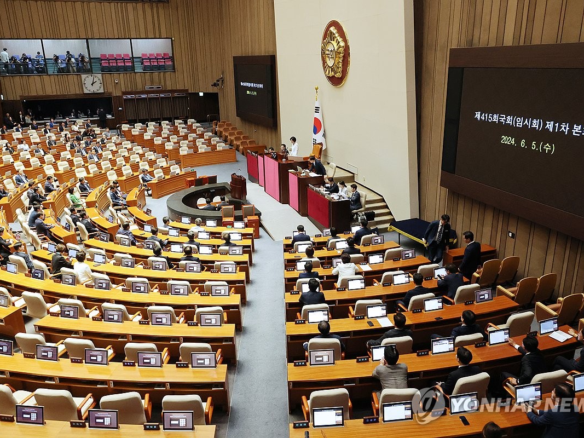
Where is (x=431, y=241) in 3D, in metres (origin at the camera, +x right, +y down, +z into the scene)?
(2.74, 0.44, 9.34)

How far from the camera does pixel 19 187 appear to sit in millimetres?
14208

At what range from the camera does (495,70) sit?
8.17 meters

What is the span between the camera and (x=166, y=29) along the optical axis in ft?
84.4

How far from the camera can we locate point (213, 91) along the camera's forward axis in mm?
26661

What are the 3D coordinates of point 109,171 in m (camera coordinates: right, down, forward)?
(-6.33, -1.64, 16.34)

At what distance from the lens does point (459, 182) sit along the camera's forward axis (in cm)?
944

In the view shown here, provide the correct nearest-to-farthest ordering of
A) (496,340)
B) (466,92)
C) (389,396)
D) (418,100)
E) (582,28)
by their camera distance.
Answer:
(389,396), (496,340), (582,28), (466,92), (418,100)

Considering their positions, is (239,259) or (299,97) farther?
(299,97)

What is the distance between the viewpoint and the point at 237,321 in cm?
722

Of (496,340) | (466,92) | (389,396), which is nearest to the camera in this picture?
(389,396)

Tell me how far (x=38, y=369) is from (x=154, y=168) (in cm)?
1247

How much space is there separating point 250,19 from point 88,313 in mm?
16477

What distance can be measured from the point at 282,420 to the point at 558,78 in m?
6.14

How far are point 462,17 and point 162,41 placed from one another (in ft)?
68.0

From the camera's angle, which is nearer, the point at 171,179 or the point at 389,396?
the point at 389,396

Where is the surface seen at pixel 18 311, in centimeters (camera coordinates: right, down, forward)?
(-399, 134, 686)

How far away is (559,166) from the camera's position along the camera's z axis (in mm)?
7122

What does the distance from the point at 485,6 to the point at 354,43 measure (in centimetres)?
439

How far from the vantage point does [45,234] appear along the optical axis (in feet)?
34.8

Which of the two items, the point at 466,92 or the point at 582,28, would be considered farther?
the point at 466,92

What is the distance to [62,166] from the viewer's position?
16.5 metres

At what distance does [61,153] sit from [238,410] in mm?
15838
